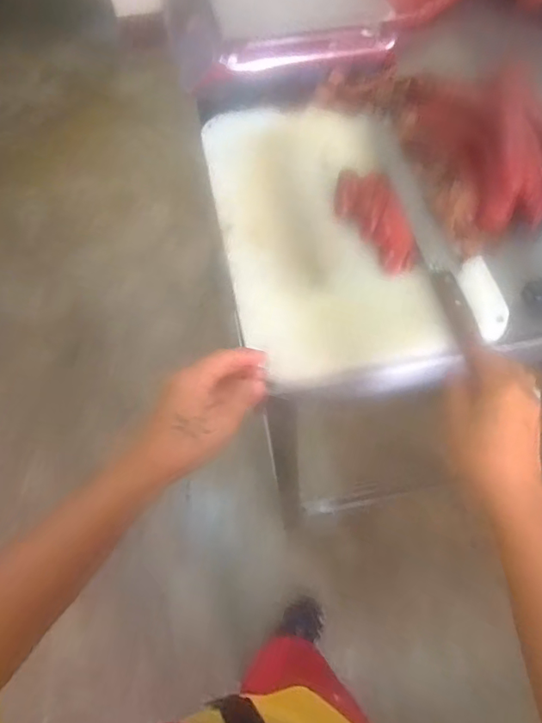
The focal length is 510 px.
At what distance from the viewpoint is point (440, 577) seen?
1208 millimetres

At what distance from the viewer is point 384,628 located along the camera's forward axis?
1193 mm

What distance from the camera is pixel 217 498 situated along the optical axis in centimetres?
130.7

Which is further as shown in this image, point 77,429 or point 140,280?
point 140,280

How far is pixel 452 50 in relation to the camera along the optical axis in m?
1.07

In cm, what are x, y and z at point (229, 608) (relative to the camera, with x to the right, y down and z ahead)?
(-9.7, 57.2, 118.0)

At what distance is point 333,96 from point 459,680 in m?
1.19

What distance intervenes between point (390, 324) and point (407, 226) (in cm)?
12.0

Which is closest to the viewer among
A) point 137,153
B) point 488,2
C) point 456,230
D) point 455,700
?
point 456,230

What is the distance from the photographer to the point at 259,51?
739 mm

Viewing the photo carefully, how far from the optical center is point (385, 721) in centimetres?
111.8

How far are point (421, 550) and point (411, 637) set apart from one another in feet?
0.63

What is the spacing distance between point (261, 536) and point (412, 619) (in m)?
0.40

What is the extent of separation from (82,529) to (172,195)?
167.6 cm

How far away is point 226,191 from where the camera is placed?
68.1cm

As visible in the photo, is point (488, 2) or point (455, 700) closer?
point (488, 2)

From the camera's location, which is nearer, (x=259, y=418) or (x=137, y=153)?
(x=259, y=418)

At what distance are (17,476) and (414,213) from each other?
1.29 meters

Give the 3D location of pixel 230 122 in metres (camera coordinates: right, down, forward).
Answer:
(-0.059, -0.351, 0.750)

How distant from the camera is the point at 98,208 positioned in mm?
1892

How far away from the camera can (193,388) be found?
0.39 m

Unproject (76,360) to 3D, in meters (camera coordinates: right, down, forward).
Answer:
(-0.593, -0.004, 1.551)

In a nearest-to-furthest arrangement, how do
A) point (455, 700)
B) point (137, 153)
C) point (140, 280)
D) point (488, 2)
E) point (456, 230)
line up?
point (456, 230), point (488, 2), point (455, 700), point (140, 280), point (137, 153)
